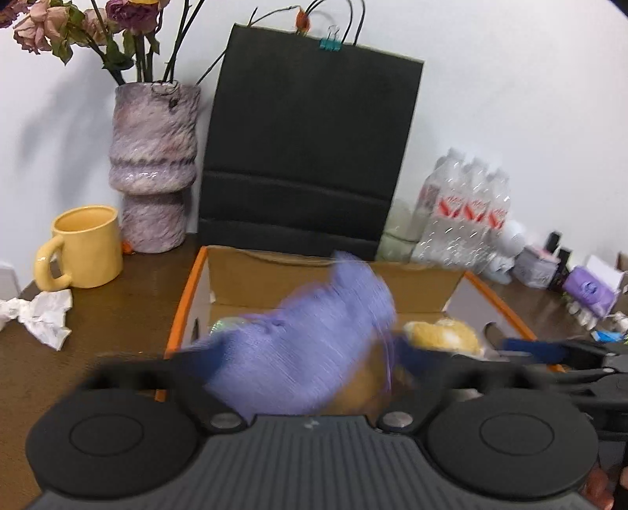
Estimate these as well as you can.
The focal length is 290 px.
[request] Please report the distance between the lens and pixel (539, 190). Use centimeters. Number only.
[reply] 53.7
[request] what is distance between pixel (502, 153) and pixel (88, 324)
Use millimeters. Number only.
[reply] 744
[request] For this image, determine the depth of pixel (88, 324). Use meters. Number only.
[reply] 0.238
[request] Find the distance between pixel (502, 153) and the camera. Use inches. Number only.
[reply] 19.2
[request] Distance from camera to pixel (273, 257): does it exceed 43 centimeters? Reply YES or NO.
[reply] NO
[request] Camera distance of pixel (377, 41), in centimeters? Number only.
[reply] 37.4
